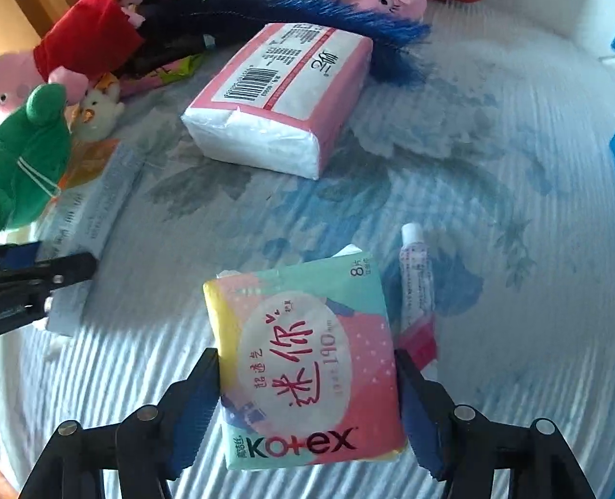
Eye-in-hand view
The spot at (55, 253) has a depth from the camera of 0.151 meters.
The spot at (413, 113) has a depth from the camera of 0.207 meters.
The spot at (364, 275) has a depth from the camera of 0.108 meters.
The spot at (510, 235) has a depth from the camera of 0.163 meters.
